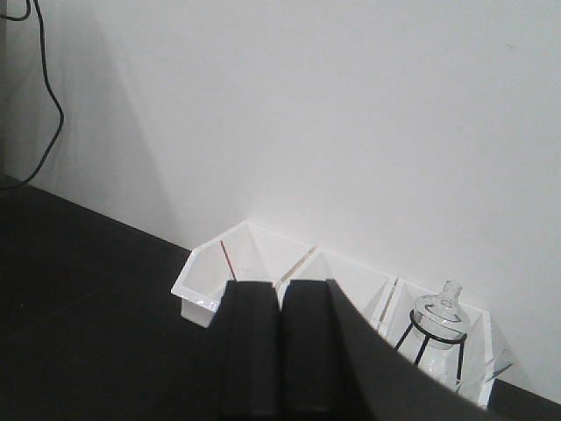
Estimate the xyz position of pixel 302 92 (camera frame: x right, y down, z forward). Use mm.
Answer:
(39, -187, 773)

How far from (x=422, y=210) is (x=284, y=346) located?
689 millimetres

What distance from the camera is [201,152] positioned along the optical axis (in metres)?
0.884

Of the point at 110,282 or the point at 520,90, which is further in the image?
the point at 110,282

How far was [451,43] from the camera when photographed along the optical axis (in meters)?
0.666

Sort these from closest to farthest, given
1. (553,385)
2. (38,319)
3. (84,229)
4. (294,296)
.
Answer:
(294,296)
(38,319)
(553,385)
(84,229)

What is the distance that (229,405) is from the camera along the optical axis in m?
0.073

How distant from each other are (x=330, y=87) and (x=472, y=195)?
0.970 ft

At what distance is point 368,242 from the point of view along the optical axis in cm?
78.9

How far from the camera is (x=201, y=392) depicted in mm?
76

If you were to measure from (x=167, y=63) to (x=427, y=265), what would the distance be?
629 millimetres

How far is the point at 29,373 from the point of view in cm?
54.5

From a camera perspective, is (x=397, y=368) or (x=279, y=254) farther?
(x=279, y=254)

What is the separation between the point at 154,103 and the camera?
902mm

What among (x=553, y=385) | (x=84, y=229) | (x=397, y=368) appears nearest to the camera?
(x=397, y=368)

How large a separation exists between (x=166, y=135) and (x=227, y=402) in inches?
34.68

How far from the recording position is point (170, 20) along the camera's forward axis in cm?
84.3

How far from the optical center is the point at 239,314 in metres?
0.101

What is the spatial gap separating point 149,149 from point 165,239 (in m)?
0.204

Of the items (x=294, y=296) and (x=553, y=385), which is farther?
(x=553, y=385)

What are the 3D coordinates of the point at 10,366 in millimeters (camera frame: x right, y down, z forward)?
(-342, 215, 549)

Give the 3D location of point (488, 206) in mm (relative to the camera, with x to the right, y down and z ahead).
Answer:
(334, 16, 697)

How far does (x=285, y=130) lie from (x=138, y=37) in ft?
1.205
